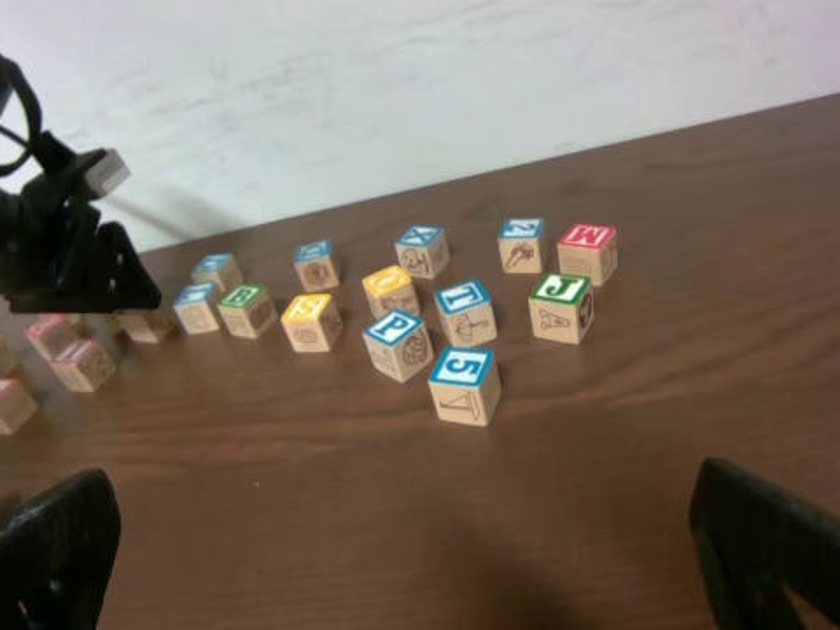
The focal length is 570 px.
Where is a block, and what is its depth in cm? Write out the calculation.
Pixel: (466, 375)
Endpoints: (462, 422), (466, 348)
Size in pixels = √((466 - 462)² + (422 - 348)²) = 74 px
True size ≈ 4.0 cm
Depth = focal length × true size / size in pixels = 570 × 4.0 / 74 = 30.8 cm
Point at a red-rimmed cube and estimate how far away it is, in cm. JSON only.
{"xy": [4, 405], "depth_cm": 41.5}
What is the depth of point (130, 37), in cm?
53.3
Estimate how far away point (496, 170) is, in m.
0.595
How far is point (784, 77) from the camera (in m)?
0.539
